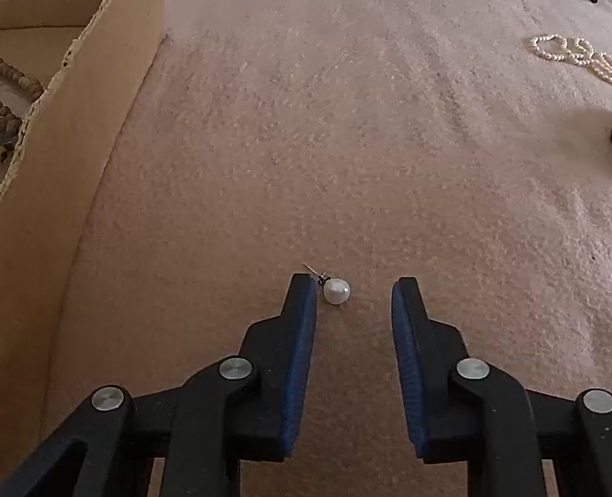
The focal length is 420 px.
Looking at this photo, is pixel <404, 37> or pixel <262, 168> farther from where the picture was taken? Pixel <404, 37>
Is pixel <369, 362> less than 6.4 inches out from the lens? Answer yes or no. Yes
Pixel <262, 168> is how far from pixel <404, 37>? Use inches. 4.9 inches
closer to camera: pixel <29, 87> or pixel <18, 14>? Pixel <29, 87>
